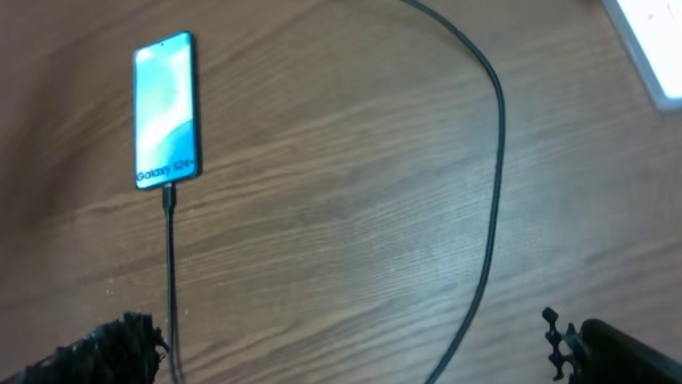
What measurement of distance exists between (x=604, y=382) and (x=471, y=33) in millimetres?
312

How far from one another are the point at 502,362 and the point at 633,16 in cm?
25.2

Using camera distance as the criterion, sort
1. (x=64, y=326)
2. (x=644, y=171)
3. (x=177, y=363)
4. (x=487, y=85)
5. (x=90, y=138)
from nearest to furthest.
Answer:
(x=644, y=171), (x=487, y=85), (x=177, y=363), (x=64, y=326), (x=90, y=138)

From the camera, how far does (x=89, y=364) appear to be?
0.248ft

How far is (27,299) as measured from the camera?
1.560 ft

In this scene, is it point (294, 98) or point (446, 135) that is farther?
point (294, 98)

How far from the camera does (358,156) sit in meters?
0.36

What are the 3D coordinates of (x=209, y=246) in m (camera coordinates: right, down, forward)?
(-0.119, 0.050, 0.400)

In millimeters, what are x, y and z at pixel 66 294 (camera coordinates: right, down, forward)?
(-278, 104, 455)

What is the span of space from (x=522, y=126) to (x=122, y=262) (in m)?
0.39

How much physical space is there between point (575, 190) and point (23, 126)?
0.60m

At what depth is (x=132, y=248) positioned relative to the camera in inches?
17.06

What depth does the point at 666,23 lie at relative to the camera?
26.4 centimetres

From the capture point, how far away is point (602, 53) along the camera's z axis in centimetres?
30.0

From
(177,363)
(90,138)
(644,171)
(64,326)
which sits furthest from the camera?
(90,138)

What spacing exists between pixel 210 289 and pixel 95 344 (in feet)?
1.07

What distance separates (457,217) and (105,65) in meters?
0.43

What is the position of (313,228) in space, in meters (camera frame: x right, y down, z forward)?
(-0.022, 0.030, 0.363)

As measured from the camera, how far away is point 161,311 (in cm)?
40.7

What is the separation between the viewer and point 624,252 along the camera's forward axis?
0.899ft

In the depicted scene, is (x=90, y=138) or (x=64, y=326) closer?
(x=64, y=326)

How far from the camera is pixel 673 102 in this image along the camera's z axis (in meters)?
0.26

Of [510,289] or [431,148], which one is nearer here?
[510,289]
